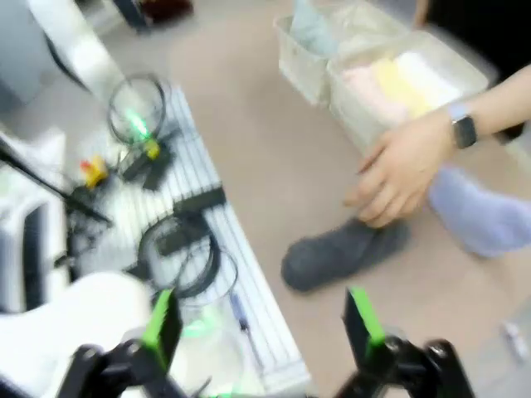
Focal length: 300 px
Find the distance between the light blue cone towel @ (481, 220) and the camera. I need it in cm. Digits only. 36.7
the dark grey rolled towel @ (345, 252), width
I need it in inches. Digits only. 3.0
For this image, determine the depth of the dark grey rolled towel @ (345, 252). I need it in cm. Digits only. 43.0
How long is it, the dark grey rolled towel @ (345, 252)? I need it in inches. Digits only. 8.4
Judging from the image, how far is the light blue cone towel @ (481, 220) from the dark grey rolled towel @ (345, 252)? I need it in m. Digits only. 0.218
